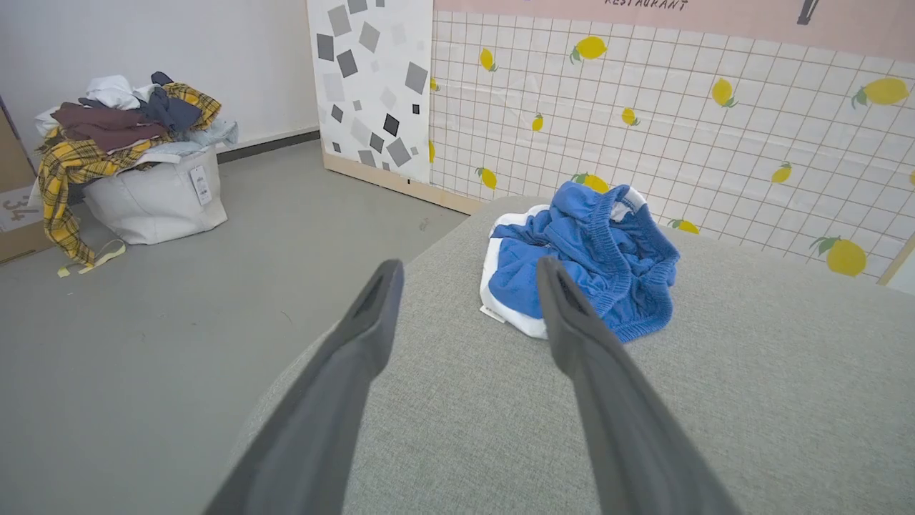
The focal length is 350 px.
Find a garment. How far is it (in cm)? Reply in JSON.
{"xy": [582, 253], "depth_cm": 30.9}
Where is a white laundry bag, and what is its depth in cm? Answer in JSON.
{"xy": [154, 197], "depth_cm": 94.7}
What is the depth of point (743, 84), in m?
0.72
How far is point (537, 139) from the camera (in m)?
1.00
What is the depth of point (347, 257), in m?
1.01
